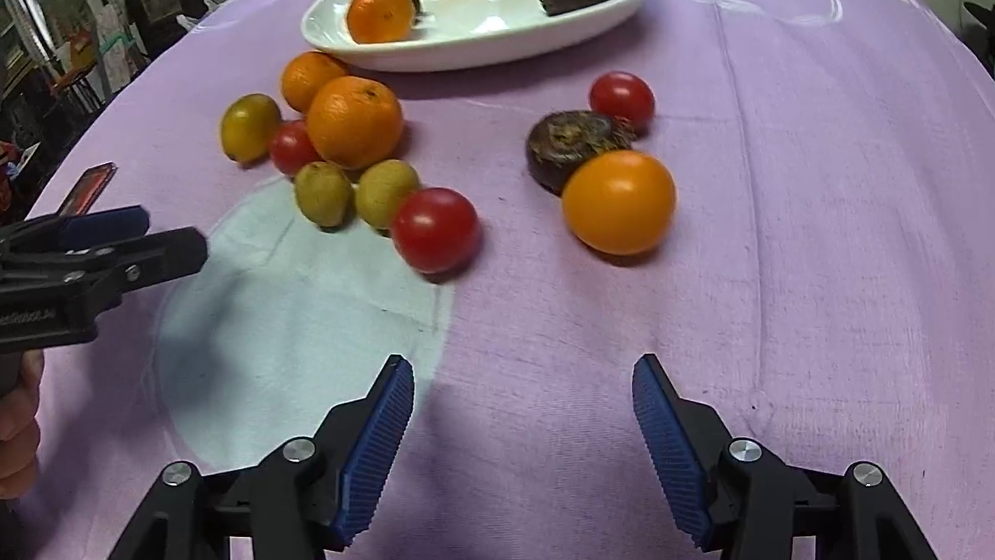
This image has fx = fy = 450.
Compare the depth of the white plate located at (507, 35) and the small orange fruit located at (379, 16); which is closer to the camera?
It looks like the white plate is nearer.
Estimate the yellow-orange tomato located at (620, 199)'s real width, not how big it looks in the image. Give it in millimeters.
That'd be about 36 mm.
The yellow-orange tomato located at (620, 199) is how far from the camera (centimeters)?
Depth: 13.6 cm.
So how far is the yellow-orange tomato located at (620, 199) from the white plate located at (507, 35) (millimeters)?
109 mm or so.
